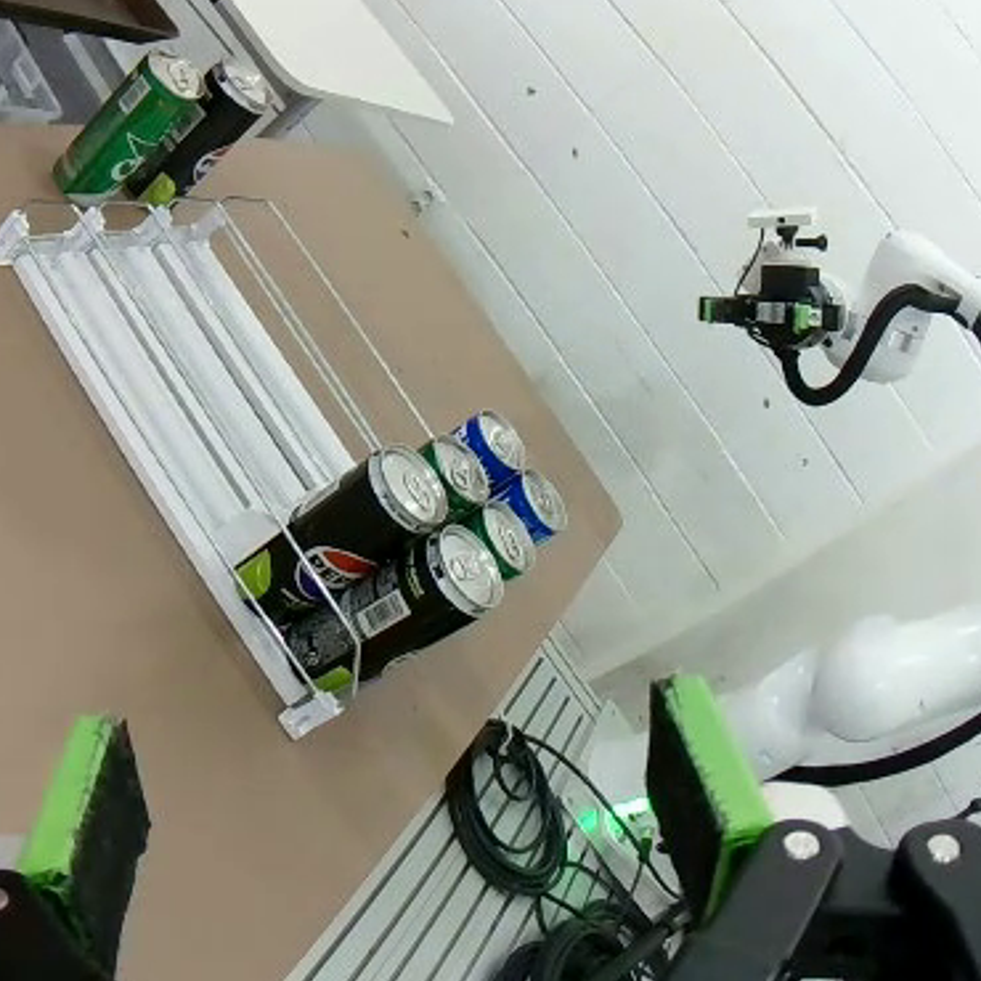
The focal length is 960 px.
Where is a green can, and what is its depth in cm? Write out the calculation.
Pixel: (491, 520)
Edges: (480, 509), (528, 568)
Size in pixels = sqrt((528 - 480)^2 + (568 - 509)^2) = 76 px
True size: about 5.0 cm
Distance = focal length * true size / size in pixels = 960 * 5.0 / 76 = 63.2 cm
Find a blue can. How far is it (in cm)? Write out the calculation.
Pixel: (491, 436)
Edges: (473, 416), (517, 476)
Size in pixels = sqrt((517 - 473)^2 + (476 - 416)^2) = 74 px
True size: about 5.2 cm
Distance = focal length * true size / size in pixels = 960 * 5.2 / 74 = 67.5 cm
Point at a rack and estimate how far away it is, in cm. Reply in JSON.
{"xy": [173, 348], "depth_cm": 67.8}
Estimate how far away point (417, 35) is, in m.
2.181
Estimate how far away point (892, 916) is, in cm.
9.9
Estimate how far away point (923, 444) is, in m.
1.872
